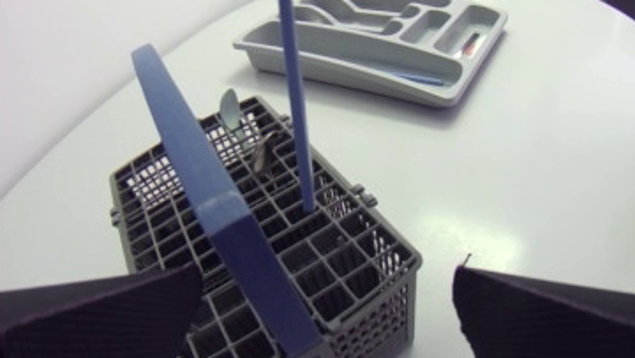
The silver utensil at 233,113 is at a depth of 31.2cm.
The range from the camera to the spot at 381,16 is 64.2cm.
Along the camera's viewing axis, the spot at 427,196 is 37.8cm out.
Weighing the spot at 244,235 against the spot at 6,25 for camera distance, the nearer is the spot at 244,235.
In the comparison between the spot at 563,143 and the spot at 463,20, the closer to the camera is the spot at 563,143.
